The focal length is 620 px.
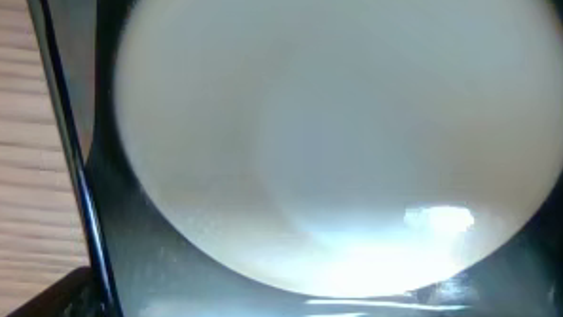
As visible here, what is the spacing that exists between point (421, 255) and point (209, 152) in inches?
1.23

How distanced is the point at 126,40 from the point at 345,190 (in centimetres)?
3.2

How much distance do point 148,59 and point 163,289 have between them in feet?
0.11

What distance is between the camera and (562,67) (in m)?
0.07

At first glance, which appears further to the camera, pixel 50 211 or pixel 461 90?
pixel 50 211

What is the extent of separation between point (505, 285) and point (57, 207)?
87 mm

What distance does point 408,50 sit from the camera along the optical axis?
0.07 meters

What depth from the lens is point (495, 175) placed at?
0.250 ft

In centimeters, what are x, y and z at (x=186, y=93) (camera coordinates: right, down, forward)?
(-1.1, -0.8, 7.5)

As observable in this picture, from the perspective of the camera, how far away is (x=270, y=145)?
77 millimetres

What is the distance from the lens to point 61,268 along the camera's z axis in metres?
0.14

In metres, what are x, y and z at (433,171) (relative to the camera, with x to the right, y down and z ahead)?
(0.019, 0.002, 0.077)

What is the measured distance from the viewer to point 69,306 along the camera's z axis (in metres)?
0.09

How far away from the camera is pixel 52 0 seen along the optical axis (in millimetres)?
73

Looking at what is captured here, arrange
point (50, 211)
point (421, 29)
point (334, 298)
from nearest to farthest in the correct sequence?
1. point (421, 29)
2. point (334, 298)
3. point (50, 211)

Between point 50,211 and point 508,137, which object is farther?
point 50,211

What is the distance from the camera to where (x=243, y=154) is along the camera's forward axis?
0.257ft

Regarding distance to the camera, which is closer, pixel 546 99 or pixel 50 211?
pixel 546 99

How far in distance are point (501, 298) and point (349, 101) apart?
0.04 metres

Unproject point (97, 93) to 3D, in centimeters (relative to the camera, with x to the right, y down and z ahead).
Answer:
(-2.2, -0.8, 7.7)

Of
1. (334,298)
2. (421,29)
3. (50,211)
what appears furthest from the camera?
(50,211)

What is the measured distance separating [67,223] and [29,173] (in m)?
0.01

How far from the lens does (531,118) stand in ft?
0.24
